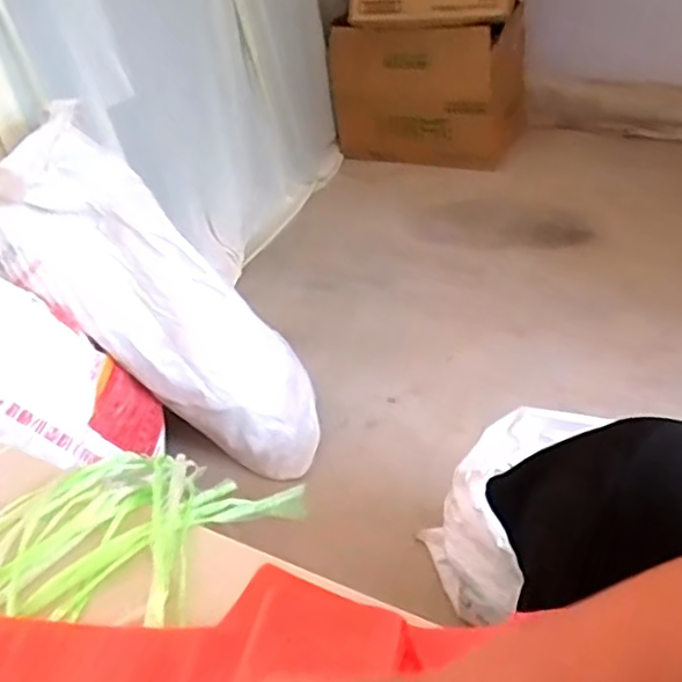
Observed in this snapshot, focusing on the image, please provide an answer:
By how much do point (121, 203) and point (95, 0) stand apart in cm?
51.9

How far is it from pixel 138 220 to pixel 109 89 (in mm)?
437

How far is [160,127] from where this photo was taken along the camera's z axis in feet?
5.01

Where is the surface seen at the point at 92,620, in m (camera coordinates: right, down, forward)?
(-0.196, 0.221, 0.547)

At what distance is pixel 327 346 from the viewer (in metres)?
1.48

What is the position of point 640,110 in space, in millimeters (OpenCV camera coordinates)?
(889, -682, 1988)

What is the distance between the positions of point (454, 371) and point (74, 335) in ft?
2.27

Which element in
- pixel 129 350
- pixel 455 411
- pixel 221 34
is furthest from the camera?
pixel 221 34

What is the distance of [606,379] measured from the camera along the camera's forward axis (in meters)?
1.28

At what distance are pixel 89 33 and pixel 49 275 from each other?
539mm

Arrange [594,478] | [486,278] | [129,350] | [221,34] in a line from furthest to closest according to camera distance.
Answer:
[221,34]
[486,278]
[129,350]
[594,478]

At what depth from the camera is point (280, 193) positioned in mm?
1931

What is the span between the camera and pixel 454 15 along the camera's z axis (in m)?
1.70

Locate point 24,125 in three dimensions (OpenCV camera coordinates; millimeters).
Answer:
(-532, -362, 1196)

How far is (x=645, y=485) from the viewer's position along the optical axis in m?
0.53

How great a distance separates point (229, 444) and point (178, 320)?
24.0 cm

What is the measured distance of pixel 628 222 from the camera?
1.78 m

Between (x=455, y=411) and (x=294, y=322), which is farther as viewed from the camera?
(x=294, y=322)

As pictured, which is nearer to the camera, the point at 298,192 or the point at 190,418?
the point at 190,418

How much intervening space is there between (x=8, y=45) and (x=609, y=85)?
1.58 m

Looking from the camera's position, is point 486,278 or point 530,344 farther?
point 486,278

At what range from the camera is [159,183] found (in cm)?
158.1

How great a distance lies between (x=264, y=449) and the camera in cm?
122.4
